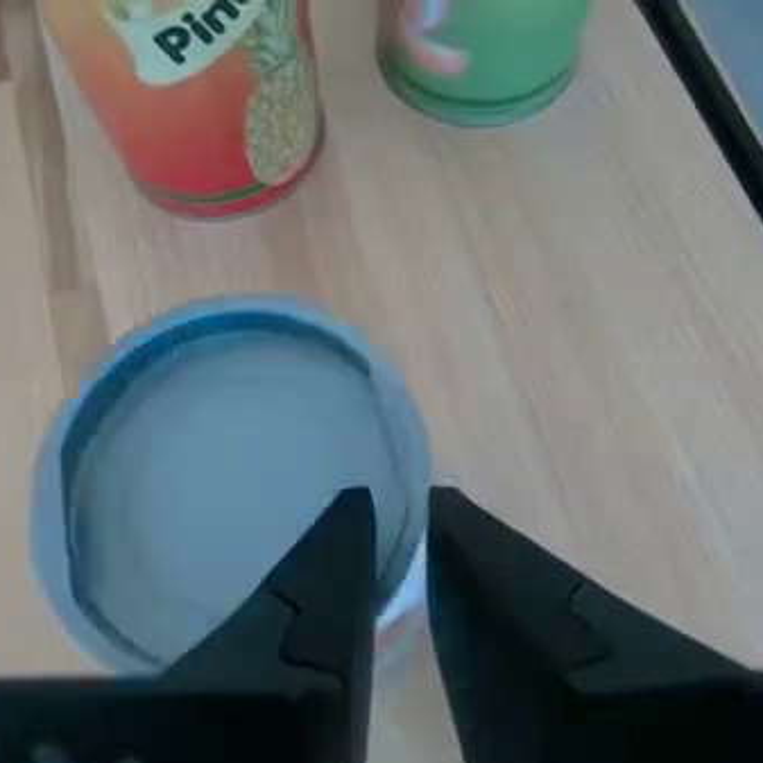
**Question:** gap between jaw tips and the green can at (490, 46) in mm? Number only.
**Answer:** 163

**Question:** In the wrist-mounted camera's frame, is an up or a down shift needed to point at the red-orange can at (184, 91)?
**Answer:** up

**Question:** how far in front of the tool tip is the red-orange can at (184, 91), along the approach
Measure in mm. Number only.
**Answer:** 106

